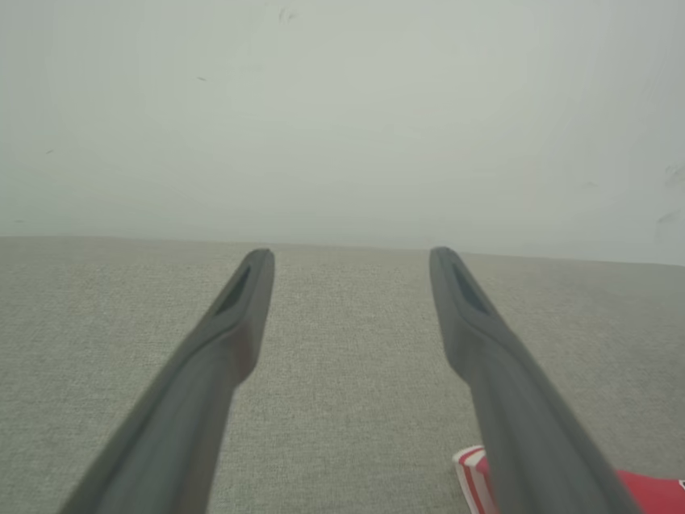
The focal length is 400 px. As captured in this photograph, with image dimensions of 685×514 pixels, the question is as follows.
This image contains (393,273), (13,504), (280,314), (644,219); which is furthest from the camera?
(644,219)

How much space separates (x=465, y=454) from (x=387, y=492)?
0.175 ft

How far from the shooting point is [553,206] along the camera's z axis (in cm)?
67.9

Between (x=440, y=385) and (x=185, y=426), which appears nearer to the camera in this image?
(x=185, y=426)

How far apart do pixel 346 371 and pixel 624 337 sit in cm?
28.1

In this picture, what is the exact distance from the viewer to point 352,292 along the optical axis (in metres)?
0.40

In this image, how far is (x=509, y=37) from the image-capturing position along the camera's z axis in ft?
1.76

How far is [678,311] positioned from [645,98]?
37.9cm

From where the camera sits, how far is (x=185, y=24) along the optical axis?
495 mm

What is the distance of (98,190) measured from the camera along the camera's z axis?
59.2 cm

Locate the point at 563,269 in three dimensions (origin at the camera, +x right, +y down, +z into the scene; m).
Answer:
(0.284, 0.015, 0.494)

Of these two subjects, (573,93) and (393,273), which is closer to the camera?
(393,273)

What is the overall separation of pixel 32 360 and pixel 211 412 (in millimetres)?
297

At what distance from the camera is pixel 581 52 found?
21.85 inches

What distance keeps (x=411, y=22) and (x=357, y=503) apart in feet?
1.80

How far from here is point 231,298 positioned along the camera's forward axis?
8.7cm

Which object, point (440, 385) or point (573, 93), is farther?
point (573, 93)

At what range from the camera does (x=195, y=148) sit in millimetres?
574

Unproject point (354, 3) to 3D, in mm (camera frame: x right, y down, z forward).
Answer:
(15, -336, 499)

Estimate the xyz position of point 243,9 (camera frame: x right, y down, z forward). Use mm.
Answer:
(-128, -319, 491)

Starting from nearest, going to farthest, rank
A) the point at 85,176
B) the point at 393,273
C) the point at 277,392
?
the point at 277,392 → the point at 393,273 → the point at 85,176

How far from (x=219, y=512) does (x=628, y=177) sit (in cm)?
78.2

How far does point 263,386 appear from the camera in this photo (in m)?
0.29
